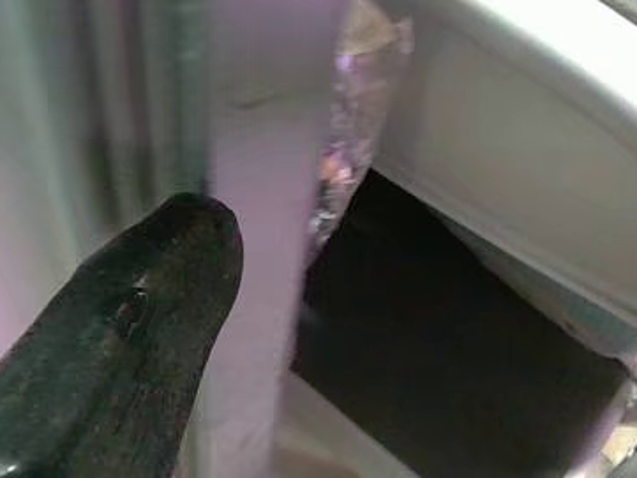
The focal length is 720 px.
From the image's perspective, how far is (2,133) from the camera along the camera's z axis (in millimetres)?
104

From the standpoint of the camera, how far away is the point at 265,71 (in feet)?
0.338

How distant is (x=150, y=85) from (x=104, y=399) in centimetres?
4.6

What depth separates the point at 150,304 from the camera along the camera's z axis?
0.243ft

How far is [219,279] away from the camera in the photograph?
97 millimetres

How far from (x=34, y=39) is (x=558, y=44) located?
133 mm

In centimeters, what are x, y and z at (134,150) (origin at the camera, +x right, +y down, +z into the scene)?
(-2.5, -1.2, 10.0)

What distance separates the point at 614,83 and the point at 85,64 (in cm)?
13.4

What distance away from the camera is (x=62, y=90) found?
0.094 m

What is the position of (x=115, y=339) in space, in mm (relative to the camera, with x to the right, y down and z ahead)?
(-19, 9, 68)

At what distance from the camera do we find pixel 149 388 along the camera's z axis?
73 millimetres

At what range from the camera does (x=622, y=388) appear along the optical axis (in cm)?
51.1

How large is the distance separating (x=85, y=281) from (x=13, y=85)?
0.034 metres

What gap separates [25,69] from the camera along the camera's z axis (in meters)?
0.092

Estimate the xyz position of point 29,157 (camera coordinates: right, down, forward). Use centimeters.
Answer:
(-4.2, -1.2, 10.6)

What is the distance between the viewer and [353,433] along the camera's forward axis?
481 mm
